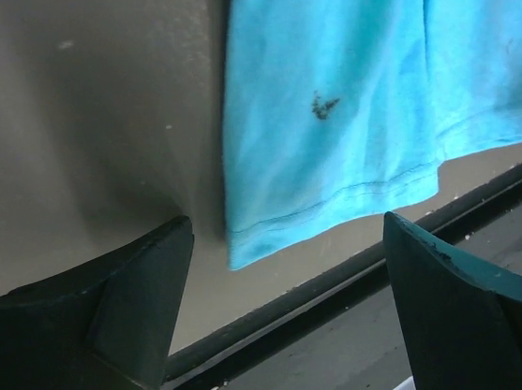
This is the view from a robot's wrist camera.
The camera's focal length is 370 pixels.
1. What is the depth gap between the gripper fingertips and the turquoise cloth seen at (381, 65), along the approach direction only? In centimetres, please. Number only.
5.2
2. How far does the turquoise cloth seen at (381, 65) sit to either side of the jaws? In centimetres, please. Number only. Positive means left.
-4.0
